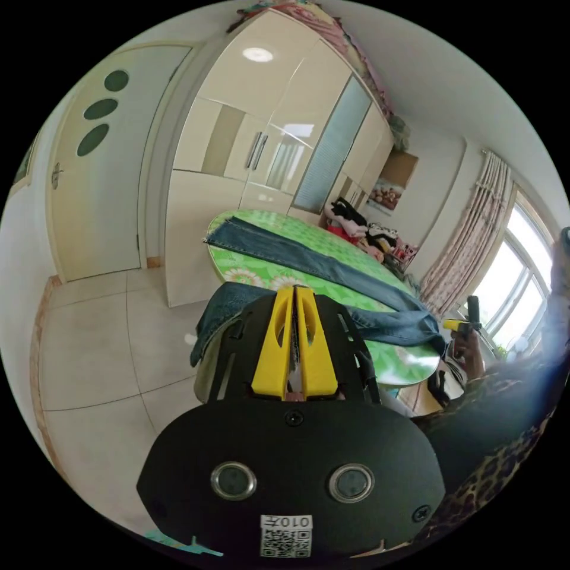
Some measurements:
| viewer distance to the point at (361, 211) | 224 centimeters |
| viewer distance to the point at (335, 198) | 171 centimeters |
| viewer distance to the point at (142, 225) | 105 centimeters |
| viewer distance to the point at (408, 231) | 208 centimeters |
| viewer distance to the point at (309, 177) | 130 centimeters |
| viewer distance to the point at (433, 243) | 179 centimeters |
